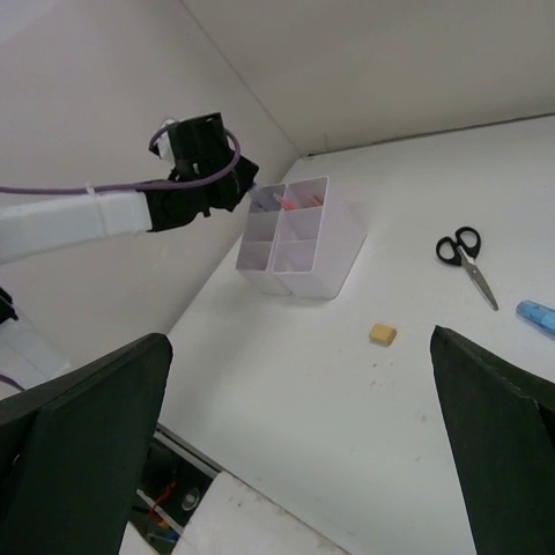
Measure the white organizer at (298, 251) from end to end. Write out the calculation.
Physical size ~ 19.4 cm
Edge pixels: (289, 293), (319, 179)
Apparent size = sqrt((319 - 289)**2 + (293 - 179)**2) = 118 px
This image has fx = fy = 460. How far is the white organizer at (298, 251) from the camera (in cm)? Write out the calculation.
Depth = focal length * physical size / apparent size = 460 * 19.4 / 118 = 75.6 cm
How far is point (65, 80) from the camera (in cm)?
82.3
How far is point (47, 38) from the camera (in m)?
0.801
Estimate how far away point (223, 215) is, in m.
1.071
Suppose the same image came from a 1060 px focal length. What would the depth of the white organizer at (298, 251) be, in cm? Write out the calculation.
Depth = focal length * physical size / apparent size = 1060 * 19.4 / 118 = 174.3 cm
